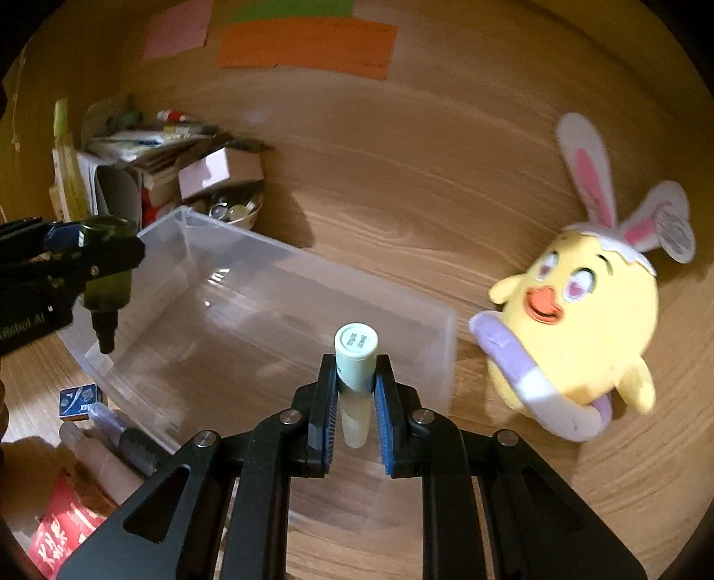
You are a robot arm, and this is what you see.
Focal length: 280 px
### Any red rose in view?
No

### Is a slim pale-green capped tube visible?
Yes

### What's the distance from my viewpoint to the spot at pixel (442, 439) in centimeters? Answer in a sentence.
Looking through the camera, the spot at pixel (442, 439) is about 6.4 centimetres away.

